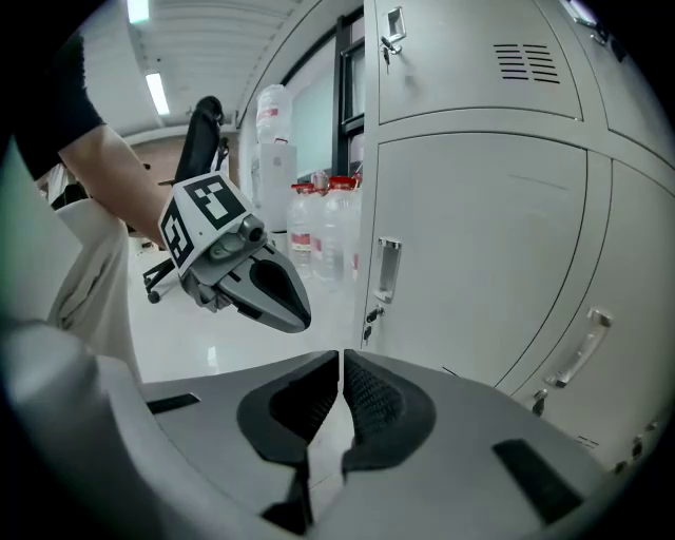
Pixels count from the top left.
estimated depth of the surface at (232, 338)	19.7 in
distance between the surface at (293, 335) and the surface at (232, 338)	9.2 in
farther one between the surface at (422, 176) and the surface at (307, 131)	The surface at (307, 131)
